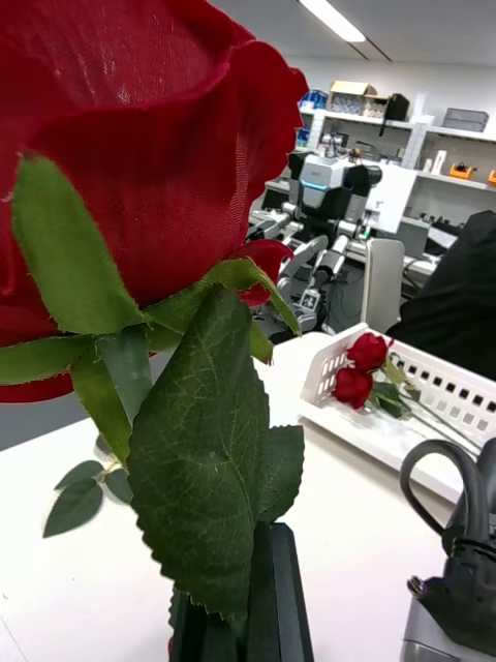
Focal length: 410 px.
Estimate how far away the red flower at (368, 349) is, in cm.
74.0
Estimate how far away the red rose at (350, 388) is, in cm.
72.9
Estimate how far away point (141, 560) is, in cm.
39.9
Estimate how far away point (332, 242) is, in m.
2.196
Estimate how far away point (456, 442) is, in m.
0.709
